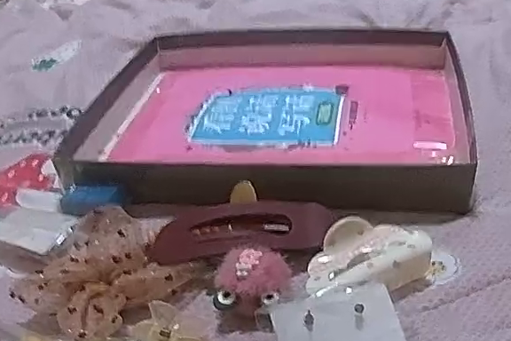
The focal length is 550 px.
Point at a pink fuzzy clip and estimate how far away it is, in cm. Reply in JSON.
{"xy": [251, 279], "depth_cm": 28.4}
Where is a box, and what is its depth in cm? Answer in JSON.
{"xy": [340, 118], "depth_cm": 44.5}
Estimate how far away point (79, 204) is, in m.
0.35
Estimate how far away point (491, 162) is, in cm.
38.7
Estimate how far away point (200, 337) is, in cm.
27.3
